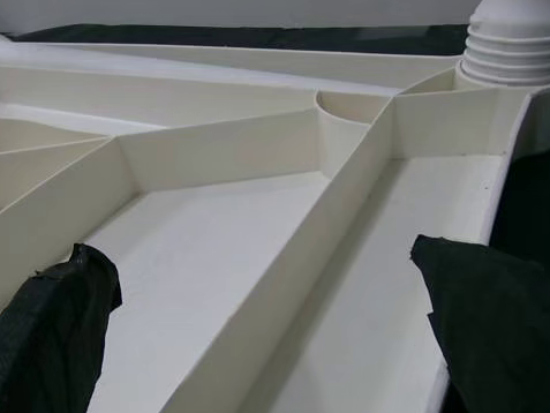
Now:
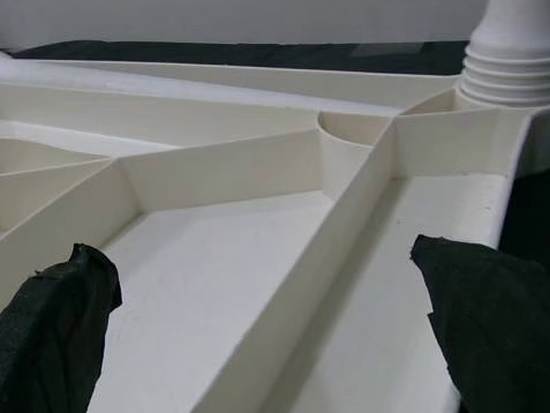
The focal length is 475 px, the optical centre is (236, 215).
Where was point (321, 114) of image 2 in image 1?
[319, 94]
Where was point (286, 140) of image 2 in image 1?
[284, 119]
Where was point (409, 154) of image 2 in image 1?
[408, 134]
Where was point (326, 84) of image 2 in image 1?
[326, 65]
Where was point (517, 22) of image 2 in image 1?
out of view
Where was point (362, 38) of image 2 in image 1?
[365, 22]
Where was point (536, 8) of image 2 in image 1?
out of view
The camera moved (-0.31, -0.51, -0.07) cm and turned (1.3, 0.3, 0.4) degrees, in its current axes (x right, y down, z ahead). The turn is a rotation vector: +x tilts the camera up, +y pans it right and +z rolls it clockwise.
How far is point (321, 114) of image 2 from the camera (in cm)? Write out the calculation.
Match in image 1: (319, 94)
Lens distortion: small
Corrected for the turn = (319, 94) rotated by (-1.3, -0.3, -0.4) degrees = (315, 105)
Parallax in y = 105 - 114 = -9 px, too small to triangulate
Depth by eye ~ 27.6 cm
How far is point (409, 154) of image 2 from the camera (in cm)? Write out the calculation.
Match in image 1: (408, 134)
Lens distortion: small
Corrected for the turn = (408, 134) rotated by (-1.3, -0.3, -0.4) degrees = (404, 144)
Parallax in y = 144 - 154 = -10 px
Pixels from centre = 144 - 215 = -71 px
Depth = (focal length * move down - pixels from centre * move ahead) / parallax = (475 * (-0.51) - (-71) * (-0.07)) / (-10) = (-242.25 - 4.97) / (-10) = -247.22 / (-10) = 24.7 cm
